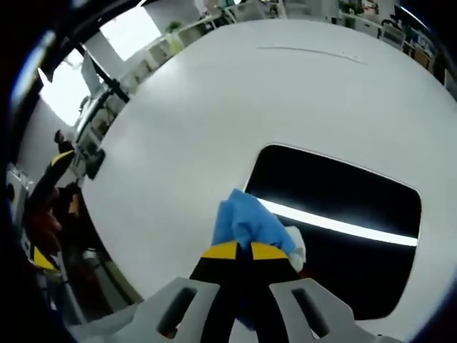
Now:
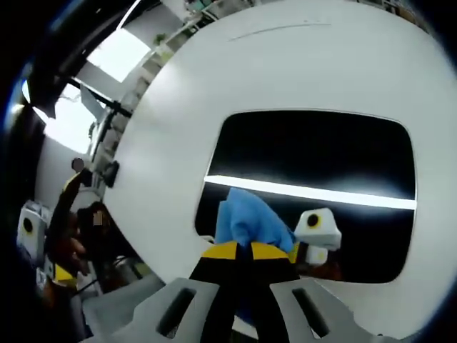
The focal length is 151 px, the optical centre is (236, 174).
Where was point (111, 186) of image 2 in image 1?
[92, 177]
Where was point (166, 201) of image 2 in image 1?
[165, 226]
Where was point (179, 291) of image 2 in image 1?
on the gripper
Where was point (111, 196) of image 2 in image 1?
[91, 189]
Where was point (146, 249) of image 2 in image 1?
[133, 270]
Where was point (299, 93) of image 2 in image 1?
[341, 140]
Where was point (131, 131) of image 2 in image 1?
[125, 117]
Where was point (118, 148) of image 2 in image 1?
[108, 132]
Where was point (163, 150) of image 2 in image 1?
[165, 158]
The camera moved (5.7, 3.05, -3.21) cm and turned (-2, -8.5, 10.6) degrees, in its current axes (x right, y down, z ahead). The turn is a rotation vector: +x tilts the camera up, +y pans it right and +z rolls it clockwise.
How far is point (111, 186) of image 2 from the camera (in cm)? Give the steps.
Match in image 1: (92, 177)
Lens distortion: too large to triangulate
Depth ≈ 38.7 cm
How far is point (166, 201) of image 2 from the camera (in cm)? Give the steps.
Match in image 1: (165, 226)
Lens distortion: too large to triangulate
Depth ≈ 21.2 cm
